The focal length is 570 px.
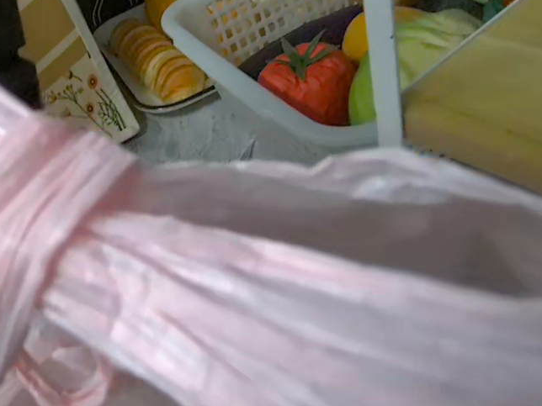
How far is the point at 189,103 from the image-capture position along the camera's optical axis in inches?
22.41

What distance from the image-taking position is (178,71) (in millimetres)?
572

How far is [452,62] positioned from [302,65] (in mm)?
205

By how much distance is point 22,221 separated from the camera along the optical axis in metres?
0.069

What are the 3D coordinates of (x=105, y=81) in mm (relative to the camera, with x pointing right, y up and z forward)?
(-163, 113, 538)

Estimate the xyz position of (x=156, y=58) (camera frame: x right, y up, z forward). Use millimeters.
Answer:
(-123, 146, 595)

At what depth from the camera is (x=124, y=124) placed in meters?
0.553

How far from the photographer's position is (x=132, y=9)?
29.43 inches

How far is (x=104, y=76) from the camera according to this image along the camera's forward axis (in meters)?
0.536

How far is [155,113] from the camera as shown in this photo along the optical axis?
576 mm

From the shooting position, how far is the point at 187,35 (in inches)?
18.45

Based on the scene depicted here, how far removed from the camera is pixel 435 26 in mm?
412

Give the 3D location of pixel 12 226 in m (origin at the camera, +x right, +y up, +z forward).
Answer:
(-0.034, -0.003, 0.069)
